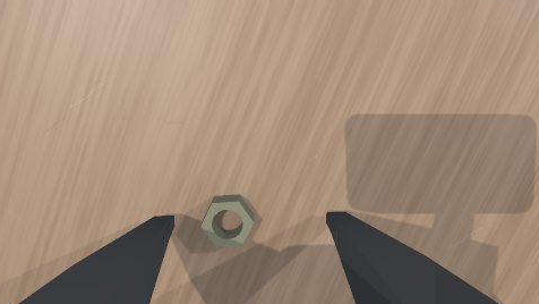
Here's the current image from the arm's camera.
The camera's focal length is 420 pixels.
Q1. What side-to-side motion aligns the claw with point 190,145?
A: right by 25 mm
B: left by 25 mm
A1. B

Q2. How far should the fingers shift up or down, in the wrist frame, to be in line with the nut? No need to be exact.
A2. Down by 7 mm.

Q3. left or right to line up w/ the nut?
A: left
B: right
A3. A

Q4. Is point 438,39 to your left, gripper-wise?
A: No
B: Yes
A4. A

Q5. From the tips of the fingers, how far forward along the approach axis is point 190,145? No need to be exact.
A5. 7 mm.

Q6. How deep is point 438,39 relative to the fingertips, in the gripper's pointing direction? No need to be exact.
A6. 6 mm.

